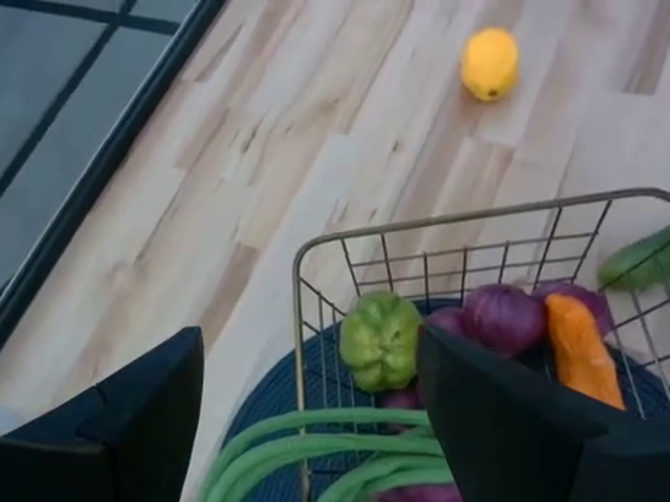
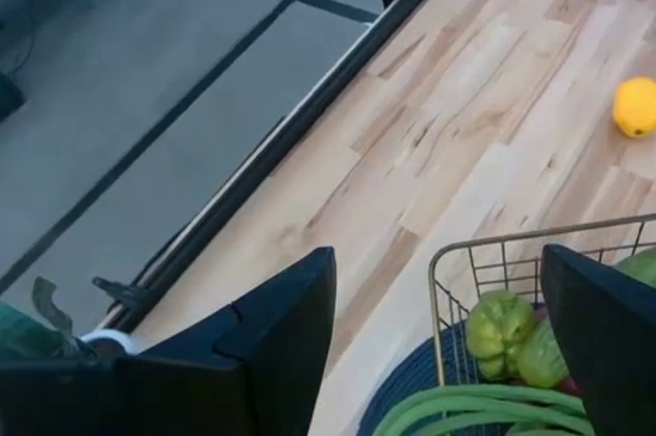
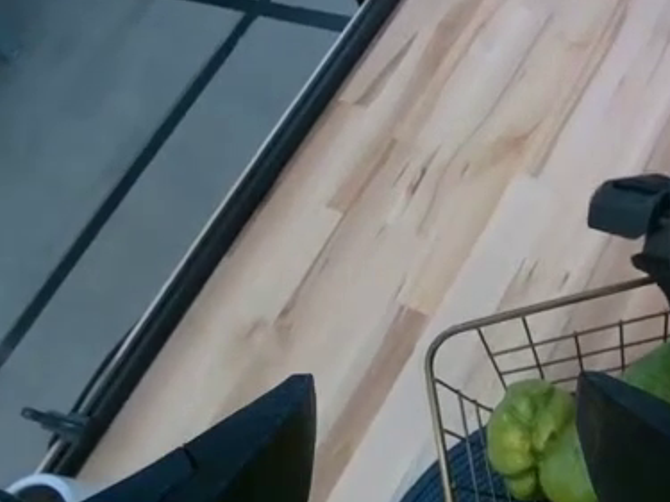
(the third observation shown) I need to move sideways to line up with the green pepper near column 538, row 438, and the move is 2.7 in right.
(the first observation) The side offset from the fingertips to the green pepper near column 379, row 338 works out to 2.3 in right.
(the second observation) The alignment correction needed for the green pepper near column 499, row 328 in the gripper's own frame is 2.6 in right and 6.2 in down.
